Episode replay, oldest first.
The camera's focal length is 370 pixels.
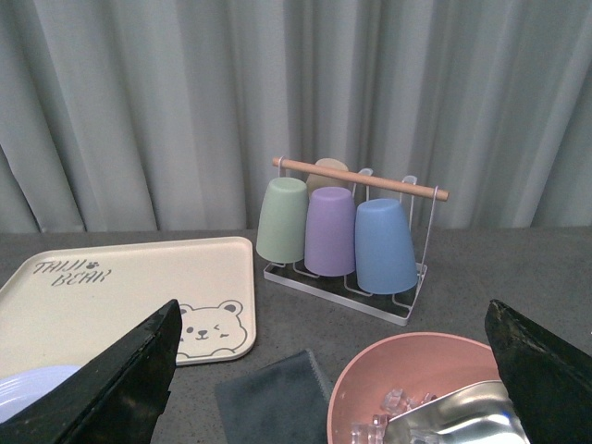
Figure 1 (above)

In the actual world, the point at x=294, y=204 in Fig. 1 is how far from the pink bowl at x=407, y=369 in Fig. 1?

23.7 centimetres

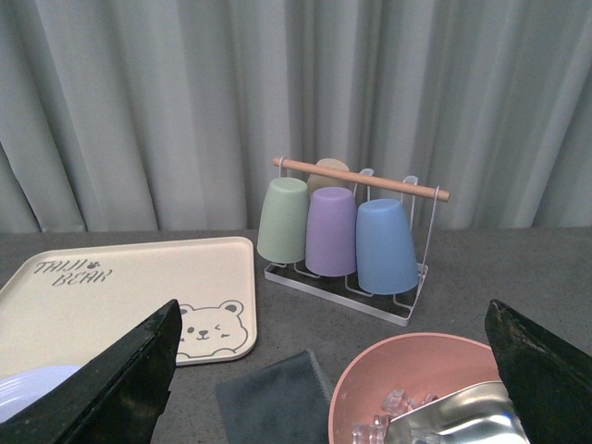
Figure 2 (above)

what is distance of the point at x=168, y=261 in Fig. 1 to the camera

61.9 centimetres

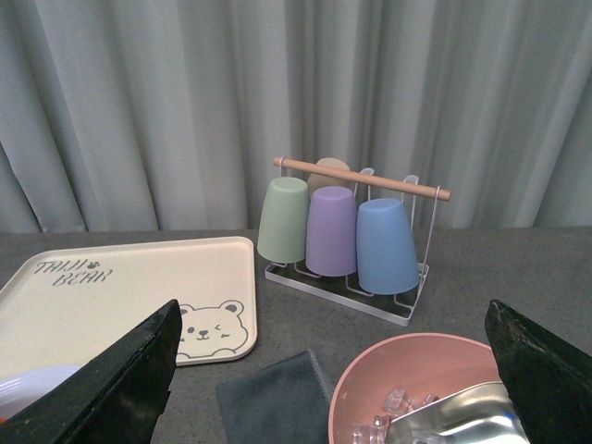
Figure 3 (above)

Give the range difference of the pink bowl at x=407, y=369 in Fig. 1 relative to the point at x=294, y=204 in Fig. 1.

-12.7 centimetres

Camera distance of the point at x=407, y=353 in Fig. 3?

34.7 centimetres

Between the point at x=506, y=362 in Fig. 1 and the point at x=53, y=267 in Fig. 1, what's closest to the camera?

The point at x=506, y=362 in Fig. 1

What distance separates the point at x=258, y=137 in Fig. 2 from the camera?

64.5 centimetres

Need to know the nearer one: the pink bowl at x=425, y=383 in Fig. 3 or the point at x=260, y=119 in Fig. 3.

The pink bowl at x=425, y=383 in Fig. 3

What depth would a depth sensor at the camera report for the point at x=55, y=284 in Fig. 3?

56.7 centimetres

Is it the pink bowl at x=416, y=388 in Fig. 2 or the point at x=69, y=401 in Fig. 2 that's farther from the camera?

The pink bowl at x=416, y=388 in Fig. 2

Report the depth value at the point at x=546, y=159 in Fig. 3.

64.0 centimetres

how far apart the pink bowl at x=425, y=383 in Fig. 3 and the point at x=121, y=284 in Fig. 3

45.3 centimetres

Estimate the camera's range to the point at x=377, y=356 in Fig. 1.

33.8 centimetres

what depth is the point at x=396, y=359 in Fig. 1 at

34.9 centimetres

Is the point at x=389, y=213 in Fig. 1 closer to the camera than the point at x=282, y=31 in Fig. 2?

Yep

